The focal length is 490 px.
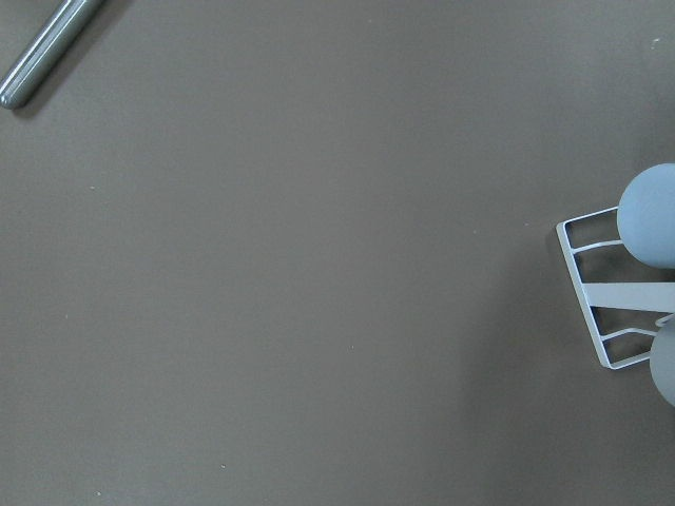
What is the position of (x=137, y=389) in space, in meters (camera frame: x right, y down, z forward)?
(-0.173, 0.115, 0.424)

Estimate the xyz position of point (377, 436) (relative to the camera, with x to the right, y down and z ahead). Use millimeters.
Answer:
(33, 155, 419)

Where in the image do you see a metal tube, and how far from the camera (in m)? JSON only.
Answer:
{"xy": [42, 54], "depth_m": 0.435}

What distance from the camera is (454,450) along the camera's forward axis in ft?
1.370

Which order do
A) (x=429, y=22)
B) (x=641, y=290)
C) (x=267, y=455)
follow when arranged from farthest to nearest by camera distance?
(x=429, y=22) → (x=267, y=455) → (x=641, y=290)

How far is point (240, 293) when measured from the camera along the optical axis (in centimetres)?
42.9

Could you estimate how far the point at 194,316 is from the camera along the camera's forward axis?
1.404ft

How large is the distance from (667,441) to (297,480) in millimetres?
317

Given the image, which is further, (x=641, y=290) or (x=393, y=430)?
(x=393, y=430)

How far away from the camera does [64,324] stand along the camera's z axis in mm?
428

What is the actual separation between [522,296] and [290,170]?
23.2cm

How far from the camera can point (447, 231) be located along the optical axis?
432 mm

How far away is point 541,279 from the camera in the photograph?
1.405ft

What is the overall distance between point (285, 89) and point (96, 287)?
0.243 meters

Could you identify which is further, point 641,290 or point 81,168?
point 81,168

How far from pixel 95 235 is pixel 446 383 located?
1.094 feet

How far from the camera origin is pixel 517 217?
432 millimetres

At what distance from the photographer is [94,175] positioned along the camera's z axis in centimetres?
43.8
